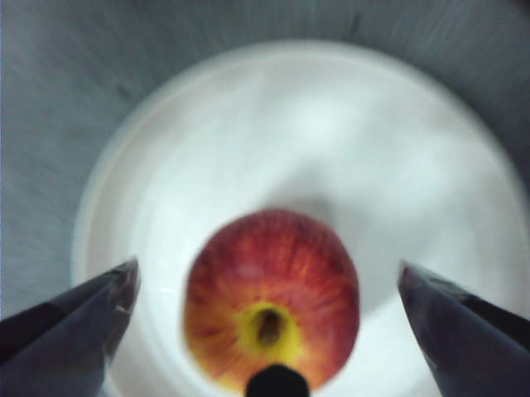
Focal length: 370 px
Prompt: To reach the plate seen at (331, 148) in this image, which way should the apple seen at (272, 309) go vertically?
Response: up

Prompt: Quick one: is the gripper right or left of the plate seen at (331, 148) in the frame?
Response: left

